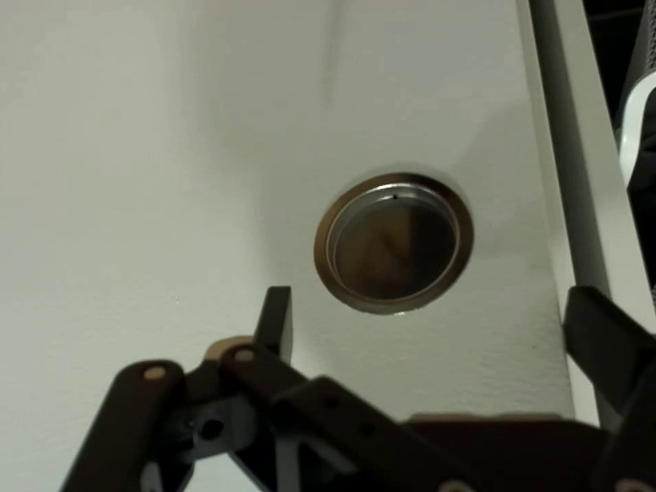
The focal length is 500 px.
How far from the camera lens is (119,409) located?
0.10 metres

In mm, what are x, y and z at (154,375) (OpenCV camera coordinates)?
(-37, 27, 106)

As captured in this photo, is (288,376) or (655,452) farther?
(288,376)

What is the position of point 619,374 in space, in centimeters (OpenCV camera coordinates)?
(7.5, 3.3, 12.8)

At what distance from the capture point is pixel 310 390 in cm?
9.5

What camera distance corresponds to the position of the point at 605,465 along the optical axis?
0.240 ft

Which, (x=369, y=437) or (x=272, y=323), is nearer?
(x=369, y=437)

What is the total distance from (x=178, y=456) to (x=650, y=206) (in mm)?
450

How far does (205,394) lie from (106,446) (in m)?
0.03

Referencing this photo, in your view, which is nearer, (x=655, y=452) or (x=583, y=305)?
(x=655, y=452)

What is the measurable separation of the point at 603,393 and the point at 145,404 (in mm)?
117

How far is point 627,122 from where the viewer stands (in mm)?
343

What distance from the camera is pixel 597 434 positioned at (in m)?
0.09

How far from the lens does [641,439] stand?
80 mm

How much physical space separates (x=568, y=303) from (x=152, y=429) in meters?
0.13

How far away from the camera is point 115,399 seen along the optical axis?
0.327 ft

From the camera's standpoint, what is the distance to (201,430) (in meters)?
0.11

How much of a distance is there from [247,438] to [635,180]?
42.3cm

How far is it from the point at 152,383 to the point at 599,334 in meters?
0.12

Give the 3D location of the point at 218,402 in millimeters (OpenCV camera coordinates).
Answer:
(-25, 35, 112)

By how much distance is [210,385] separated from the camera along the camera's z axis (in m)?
0.11
